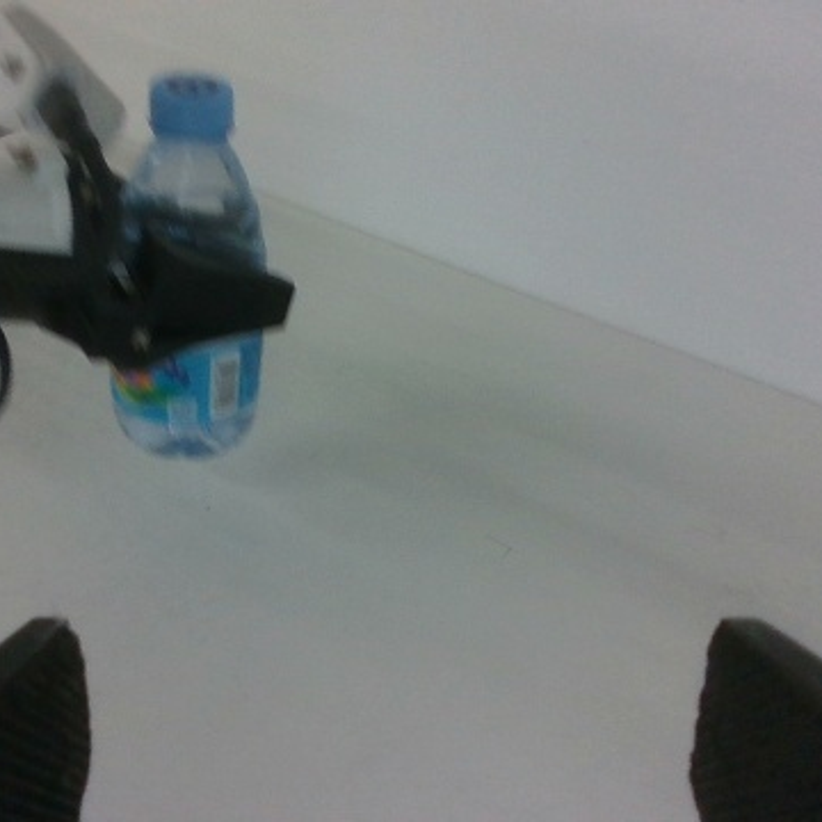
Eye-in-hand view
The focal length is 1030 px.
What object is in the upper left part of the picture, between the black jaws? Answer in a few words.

A plastic water bottle

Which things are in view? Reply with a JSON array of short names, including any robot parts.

["plastic bottle with blue cap", "black and white robot gripper", "black gripper fingers at the bottom corners", "pale surface", "pale wall"]

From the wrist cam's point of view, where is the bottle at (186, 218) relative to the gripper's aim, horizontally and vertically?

67 mm to the left; 4 mm up.

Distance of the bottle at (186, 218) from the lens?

Around 385 mm.

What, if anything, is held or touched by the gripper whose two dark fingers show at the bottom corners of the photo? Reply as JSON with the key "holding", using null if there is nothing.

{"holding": null}

